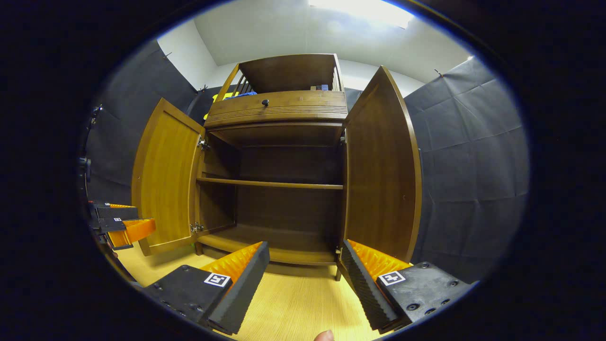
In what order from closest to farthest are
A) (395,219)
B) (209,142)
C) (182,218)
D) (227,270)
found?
(227,270)
(395,219)
(182,218)
(209,142)

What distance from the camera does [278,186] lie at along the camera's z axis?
44.9 centimetres

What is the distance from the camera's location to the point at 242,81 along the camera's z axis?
1.004 m

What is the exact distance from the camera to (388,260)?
0.086 m

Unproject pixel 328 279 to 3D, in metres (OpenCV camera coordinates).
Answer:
(0.087, 0.423, 0.413)

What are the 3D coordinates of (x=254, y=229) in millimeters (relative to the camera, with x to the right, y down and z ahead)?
(-258, 333, 721)

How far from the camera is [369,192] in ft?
0.907

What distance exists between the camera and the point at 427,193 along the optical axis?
0.789 m

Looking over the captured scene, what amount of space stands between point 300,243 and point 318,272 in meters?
0.178

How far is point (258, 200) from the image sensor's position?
2.504 feet

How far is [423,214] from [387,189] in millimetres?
950

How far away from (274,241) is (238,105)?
2.211 ft

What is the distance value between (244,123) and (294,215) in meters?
0.537

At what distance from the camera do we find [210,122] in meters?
0.506

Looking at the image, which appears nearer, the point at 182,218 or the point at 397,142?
the point at 397,142

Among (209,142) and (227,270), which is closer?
(227,270)

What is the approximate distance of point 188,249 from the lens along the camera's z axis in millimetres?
473
